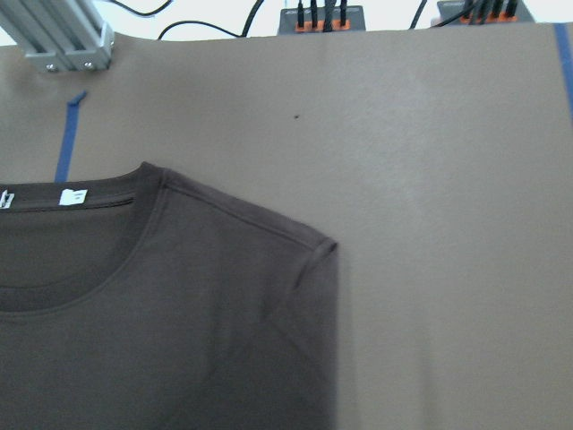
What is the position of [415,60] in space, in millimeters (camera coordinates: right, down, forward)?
(105, -126, 340)

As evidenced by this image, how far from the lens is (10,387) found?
0.911 ft

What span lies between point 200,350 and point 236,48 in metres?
0.245

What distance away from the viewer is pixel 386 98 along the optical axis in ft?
1.086

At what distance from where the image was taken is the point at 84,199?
1.043ft

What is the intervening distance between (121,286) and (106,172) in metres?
0.092

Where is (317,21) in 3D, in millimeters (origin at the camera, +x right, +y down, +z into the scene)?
(31, -198, 426)

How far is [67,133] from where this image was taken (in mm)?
337

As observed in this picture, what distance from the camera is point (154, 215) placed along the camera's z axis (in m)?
0.311

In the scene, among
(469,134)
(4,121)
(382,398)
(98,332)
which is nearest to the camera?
(382,398)

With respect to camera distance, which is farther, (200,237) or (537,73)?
(537,73)

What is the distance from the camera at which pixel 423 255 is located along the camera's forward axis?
11.46 inches

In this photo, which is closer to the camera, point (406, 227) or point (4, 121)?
point (406, 227)

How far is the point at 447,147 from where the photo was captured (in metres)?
0.315

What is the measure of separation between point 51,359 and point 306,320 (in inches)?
6.94

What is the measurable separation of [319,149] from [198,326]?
15.8cm

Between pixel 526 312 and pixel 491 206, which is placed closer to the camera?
pixel 526 312

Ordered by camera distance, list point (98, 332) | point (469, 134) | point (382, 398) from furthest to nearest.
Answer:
1. point (469, 134)
2. point (98, 332)
3. point (382, 398)

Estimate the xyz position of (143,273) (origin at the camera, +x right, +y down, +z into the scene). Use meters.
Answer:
(-0.104, 0.043, 0.298)

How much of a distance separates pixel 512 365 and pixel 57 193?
13.65 inches

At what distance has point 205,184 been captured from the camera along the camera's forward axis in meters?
0.317

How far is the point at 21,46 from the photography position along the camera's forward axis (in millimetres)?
330

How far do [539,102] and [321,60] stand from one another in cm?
17.4
